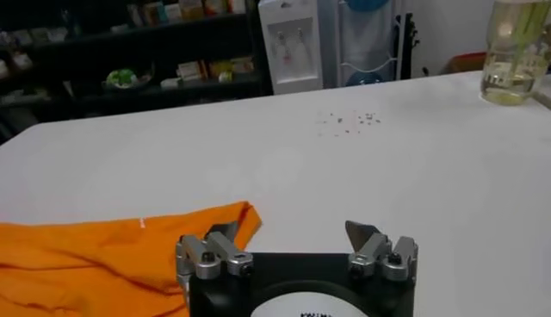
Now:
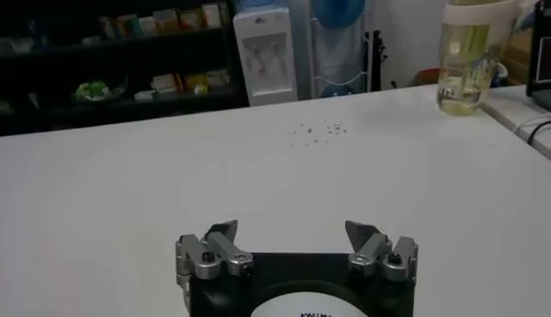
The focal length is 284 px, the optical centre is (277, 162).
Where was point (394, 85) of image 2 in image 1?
[426, 72]
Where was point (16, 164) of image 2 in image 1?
[52, 150]
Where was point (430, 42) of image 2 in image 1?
[468, 25]
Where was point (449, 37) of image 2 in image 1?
[502, 17]
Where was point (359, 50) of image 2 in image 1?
[389, 35]
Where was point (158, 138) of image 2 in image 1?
[184, 126]
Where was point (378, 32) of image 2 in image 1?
[410, 15]
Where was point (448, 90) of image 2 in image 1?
[496, 77]
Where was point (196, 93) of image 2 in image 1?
[220, 80]
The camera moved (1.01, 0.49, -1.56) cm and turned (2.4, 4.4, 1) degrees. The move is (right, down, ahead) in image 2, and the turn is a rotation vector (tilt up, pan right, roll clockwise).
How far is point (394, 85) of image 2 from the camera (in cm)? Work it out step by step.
Same point in image 1: (426, 72)
Lens distortion: small
Without the rotation = (426, 72) rotated by (-2.4, -4.4, -1) degrees = (396, 86)
Disparity in x = 396 - 394 = 2 px, too small to triangulate
Depth ≈ 178.9 cm
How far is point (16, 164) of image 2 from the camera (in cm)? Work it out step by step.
Same point in image 1: (52, 150)
Lens distortion: small
Without the rotation = (52, 150) rotated by (-2.4, -4.4, -1) degrees = (14, 166)
Disparity in x = 14 - 16 = -2 px, too small to triangulate
Depth ≈ 63.0 cm
